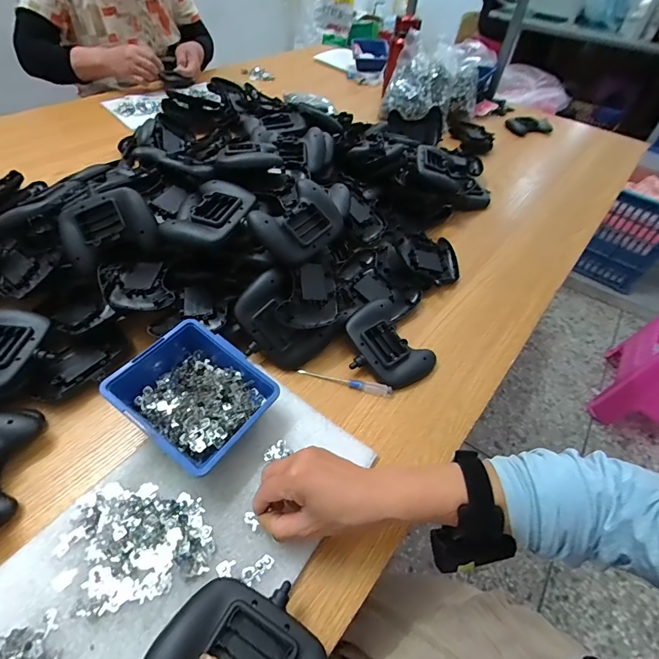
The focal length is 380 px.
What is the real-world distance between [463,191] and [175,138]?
561 millimetres

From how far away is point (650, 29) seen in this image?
159.0 centimetres

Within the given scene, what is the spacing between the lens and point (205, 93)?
0.973 metres

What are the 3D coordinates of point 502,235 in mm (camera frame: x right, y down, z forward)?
(338, -183, 737)

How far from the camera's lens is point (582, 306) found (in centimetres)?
155.1

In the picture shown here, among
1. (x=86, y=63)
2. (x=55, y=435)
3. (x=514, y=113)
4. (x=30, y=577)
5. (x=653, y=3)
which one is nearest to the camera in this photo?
(x=30, y=577)

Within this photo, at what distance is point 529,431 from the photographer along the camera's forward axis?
1.212 m

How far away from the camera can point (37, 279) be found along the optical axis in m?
0.482

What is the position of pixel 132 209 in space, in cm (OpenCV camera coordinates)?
(-24.8, -15.2, 47.6)

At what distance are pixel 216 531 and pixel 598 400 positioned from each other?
1.343 metres

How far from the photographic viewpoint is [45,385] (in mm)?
430

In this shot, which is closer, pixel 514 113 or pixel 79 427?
pixel 79 427

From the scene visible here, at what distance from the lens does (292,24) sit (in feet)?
6.355

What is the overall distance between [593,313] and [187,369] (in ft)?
5.361

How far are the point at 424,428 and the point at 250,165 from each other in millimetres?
412

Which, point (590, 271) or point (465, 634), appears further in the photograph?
point (590, 271)

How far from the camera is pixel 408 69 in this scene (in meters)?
0.934

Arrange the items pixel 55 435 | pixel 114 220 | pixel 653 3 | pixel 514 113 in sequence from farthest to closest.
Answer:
pixel 653 3 → pixel 514 113 → pixel 114 220 → pixel 55 435

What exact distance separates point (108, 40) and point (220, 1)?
4.049ft

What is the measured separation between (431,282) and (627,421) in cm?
110.5

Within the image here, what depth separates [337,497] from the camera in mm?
313

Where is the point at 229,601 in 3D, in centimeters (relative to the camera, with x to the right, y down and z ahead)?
(-7.6, 20.6, 28.6)

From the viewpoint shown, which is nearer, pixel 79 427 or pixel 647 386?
pixel 79 427
